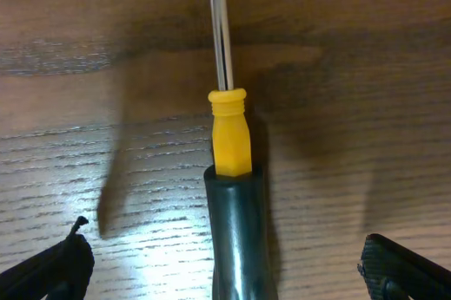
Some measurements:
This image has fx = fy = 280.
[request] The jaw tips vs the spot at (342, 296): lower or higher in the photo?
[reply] Higher.
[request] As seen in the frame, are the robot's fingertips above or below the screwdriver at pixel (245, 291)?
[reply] Above.
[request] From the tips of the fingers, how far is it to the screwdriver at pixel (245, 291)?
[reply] Around 0.5 inches.
